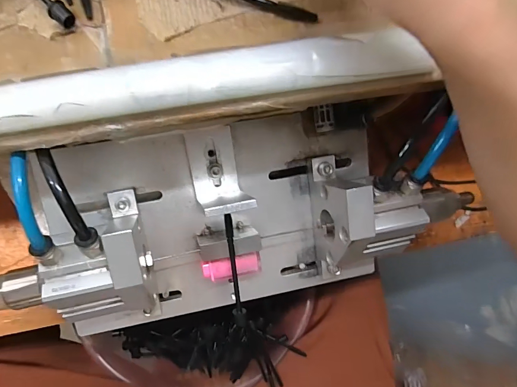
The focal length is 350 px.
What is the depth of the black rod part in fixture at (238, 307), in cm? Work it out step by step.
Edge pixels: (225, 214), (241, 327)
Actual size ≈ 9.2 cm
Size in the image = √((241 − 225)² + (327 − 214)²) = 114 px
Depth = focal length × actual size / size in the image = 350 × 9.2 / 114 = 28.2 cm
